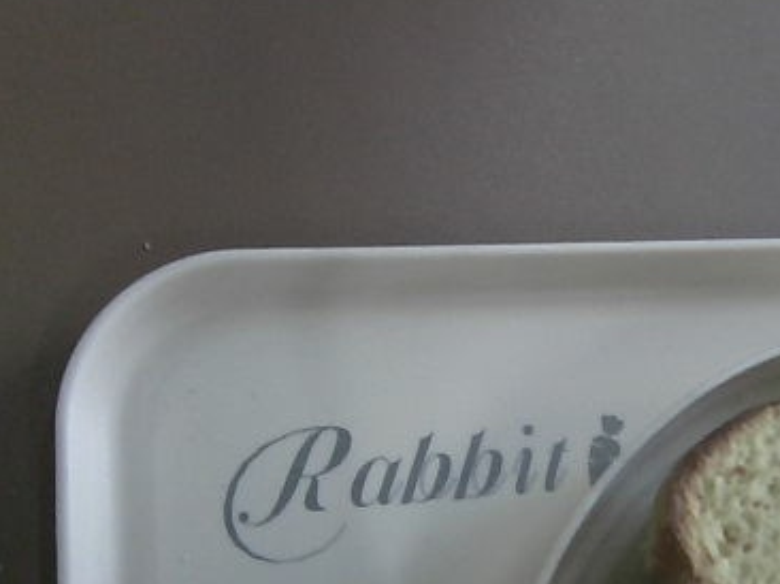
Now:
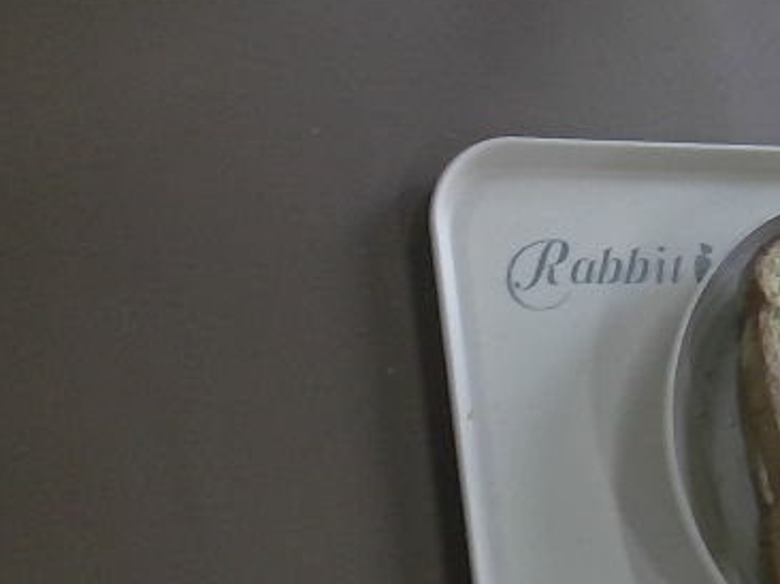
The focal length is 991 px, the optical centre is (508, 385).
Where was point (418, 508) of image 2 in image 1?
out of view
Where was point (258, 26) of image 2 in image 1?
out of view
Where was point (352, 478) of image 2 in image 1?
out of view
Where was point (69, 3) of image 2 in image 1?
out of view
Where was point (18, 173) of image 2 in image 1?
out of view
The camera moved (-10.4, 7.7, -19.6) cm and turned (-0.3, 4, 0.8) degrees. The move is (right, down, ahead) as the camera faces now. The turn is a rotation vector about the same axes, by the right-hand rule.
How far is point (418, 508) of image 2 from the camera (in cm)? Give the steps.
In image 1: out of view, so can't triangulate
Depth ≈ 35.4 cm
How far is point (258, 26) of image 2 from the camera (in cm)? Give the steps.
In image 1: out of view, so can't triangulate
Depth ≈ 37.2 cm
